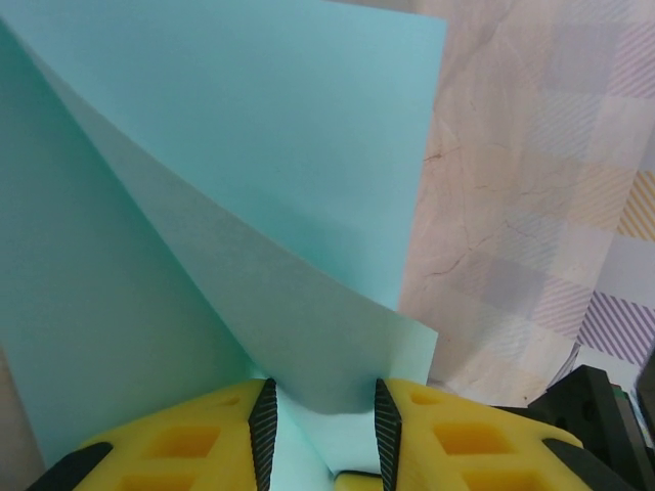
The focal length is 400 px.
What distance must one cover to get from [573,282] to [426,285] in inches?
12.34

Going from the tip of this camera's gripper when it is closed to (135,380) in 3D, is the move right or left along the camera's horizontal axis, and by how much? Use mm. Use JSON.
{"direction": "left", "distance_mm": 35}

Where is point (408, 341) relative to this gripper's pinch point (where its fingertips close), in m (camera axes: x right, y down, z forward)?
(0.020, -0.012, 0.004)

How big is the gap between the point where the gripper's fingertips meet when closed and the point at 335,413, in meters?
0.010

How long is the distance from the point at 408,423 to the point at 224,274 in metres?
0.041

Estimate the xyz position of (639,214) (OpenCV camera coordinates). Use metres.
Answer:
(0.426, -0.044, 0.534)

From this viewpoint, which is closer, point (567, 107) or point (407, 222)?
point (407, 222)

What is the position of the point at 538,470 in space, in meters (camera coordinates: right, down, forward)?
(0.030, 0.031, 0.056)

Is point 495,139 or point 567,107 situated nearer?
point 495,139

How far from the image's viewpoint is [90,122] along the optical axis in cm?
5.5

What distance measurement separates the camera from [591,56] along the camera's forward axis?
0.676 feet

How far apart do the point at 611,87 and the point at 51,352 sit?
32.3 centimetres

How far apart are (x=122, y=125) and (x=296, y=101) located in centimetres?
3.4

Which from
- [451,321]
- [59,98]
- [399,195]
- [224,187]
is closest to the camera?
[59,98]

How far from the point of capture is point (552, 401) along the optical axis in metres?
0.155

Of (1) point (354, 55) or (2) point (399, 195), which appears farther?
(2) point (399, 195)

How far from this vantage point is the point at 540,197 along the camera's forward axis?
219 millimetres

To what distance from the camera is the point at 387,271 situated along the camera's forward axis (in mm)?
125

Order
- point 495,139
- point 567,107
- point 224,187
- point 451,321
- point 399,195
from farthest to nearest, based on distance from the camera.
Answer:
point 567,107
point 451,321
point 495,139
point 399,195
point 224,187

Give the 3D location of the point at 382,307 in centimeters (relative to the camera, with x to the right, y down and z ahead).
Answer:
(1.3, 1.3, 8.7)

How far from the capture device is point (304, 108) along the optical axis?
81 millimetres

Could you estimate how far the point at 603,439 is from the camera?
0.417ft

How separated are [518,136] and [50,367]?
0.177 metres

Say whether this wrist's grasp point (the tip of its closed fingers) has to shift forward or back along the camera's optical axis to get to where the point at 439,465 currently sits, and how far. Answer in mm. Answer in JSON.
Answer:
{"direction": "back", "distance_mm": 36}

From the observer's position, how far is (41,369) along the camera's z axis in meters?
0.060

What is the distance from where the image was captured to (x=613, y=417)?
5.14 inches

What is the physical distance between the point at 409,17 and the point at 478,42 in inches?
1.51
